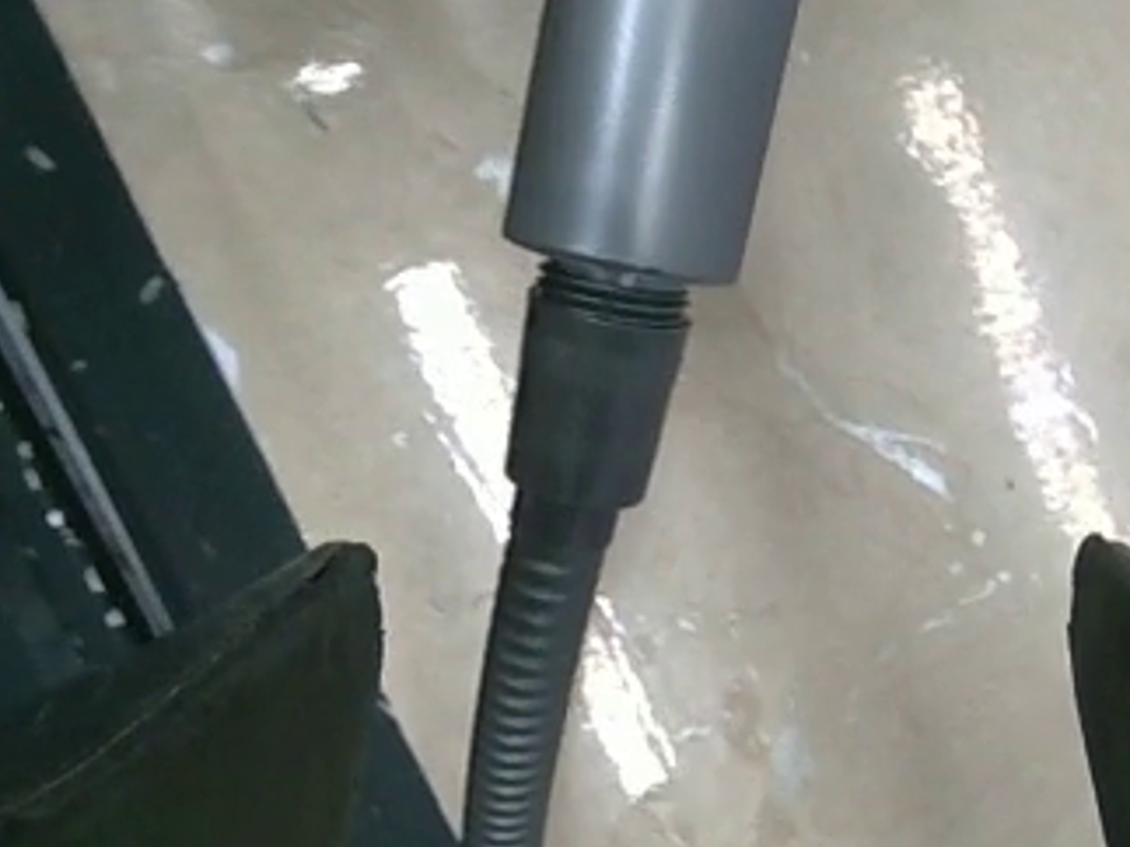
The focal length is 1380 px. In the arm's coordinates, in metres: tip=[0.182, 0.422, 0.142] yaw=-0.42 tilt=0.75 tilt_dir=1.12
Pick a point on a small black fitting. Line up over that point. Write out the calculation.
Small black fitting: at (603, 351)
Going straight down, the gripper lands at: (710, 413)
Error right in the image ≈ -0.014 m
Error up in the image ≈ 0.021 m
Image right, in the arm's axes = (cos(yaw), sin(yaw)) = (cos(-0.42), sin(-0.42)) = (0.913, -0.408)
Image up, in the arm's axes = (-sin(yaw), cos(yaw)) = (0.408, 0.913)
Move = error right × image right + error up × image up = -0.014 × (0.913, -0.408) + 0.021 × (0.408, 0.913) = (-0.004, 0.025) m
Target = tip + move = (0.182, 0.422) + (-0.004, 0.025) = (0.178, 0.447) m
Distance to move = √((-0.004)² + 0.025²) = 0.025 m
Lined up already (within 0.02 m)? 0.025 ≥ 0.02, so no
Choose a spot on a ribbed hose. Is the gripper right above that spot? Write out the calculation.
Ribbed hose: at (554, 558)
Going straight down, the gripper lands at: (710, 413)
Error right in the image ≈ -0.021 m
Error up in the image ≈ -0.006 m
Image right, in the arm's axes = (cos(yaw), sin(yaw)) = (cos(-0.42), sin(-0.42)) = (0.913, -0.408)
Image up, in the arm's axes = (-sin(yaw), cos(yaw)) = (0.408, 0.913)
Move = error right × image right + error up × image up = -0.021 × (0.913, -0.408) + (-0.006) × (0.408, 0.913) = (-0.022, 0.003) m
Target = tip + move = (0.182, 0.422) + (-0.022, 0.003) = (0.160, 0.425) m
Distance to move = √((-0.022)² + 0.003²) = 0.022 m
Lined up (within 0.02 m)? 0.022 ≥ 0.02, so no
